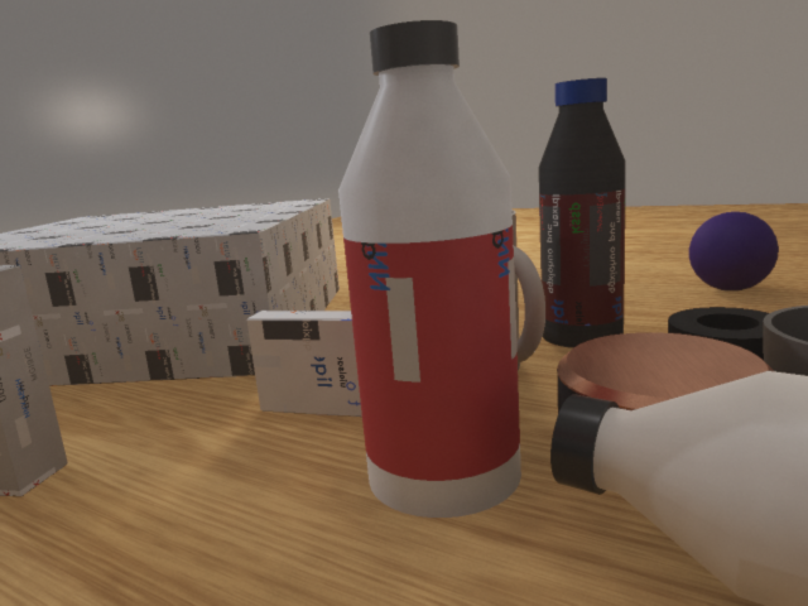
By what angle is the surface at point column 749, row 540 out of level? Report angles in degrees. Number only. 88
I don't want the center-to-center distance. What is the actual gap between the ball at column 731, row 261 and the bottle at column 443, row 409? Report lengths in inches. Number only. 11.1
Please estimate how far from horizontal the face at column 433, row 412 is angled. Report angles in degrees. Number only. 90
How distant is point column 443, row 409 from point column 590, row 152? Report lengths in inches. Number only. 8.3
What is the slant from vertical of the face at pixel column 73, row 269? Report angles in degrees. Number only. 0
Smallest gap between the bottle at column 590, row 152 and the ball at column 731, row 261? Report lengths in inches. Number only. 4.2
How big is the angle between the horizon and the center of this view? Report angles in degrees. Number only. 14
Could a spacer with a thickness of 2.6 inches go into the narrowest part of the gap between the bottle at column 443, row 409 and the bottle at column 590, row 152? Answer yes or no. Yes
